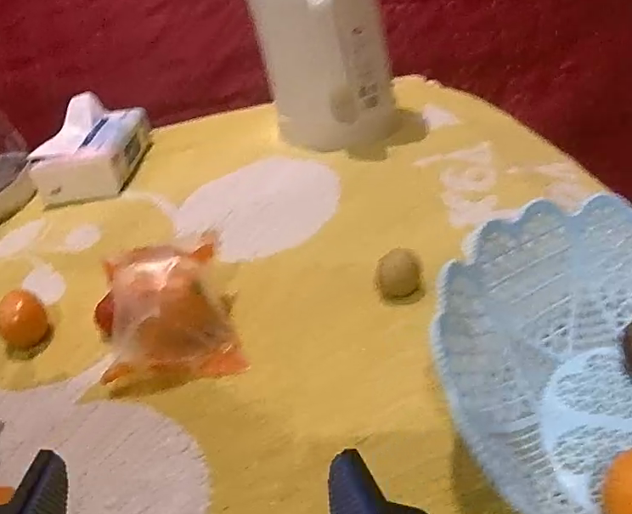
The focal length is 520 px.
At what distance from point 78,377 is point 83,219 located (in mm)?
213

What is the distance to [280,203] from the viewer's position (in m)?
0.408

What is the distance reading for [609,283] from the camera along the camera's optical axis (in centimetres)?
25.3

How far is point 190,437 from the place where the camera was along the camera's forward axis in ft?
0.757

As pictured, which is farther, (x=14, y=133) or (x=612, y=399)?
(x=14, y=133)

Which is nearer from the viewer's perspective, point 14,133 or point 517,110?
point 14,133

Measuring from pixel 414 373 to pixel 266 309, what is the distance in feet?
0.328

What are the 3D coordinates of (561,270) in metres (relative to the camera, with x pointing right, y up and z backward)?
(0.130, -0.003, -0.253)

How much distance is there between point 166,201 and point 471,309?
0.306m

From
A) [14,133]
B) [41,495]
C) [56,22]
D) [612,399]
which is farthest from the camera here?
[56,22]

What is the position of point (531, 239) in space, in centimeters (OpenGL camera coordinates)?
(11.0, 1.2, -25.1)

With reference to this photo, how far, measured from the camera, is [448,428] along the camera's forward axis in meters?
0.218

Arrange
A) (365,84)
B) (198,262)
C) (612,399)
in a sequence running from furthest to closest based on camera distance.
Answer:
(365,84), (198,262), (612,399)

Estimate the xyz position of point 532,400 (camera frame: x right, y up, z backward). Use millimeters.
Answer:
(100, -60, -217)

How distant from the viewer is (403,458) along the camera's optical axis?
20.8 cm

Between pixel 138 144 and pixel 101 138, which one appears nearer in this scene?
pixel 101 138

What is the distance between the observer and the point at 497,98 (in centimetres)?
95.6

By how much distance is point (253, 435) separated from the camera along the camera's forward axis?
22.8 centimetres

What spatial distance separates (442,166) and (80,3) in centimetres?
83.4

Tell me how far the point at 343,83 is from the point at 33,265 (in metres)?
0.305

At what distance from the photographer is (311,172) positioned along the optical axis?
443 millimetres

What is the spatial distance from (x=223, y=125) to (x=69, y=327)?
0.334 m

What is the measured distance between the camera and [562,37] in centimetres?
92.0
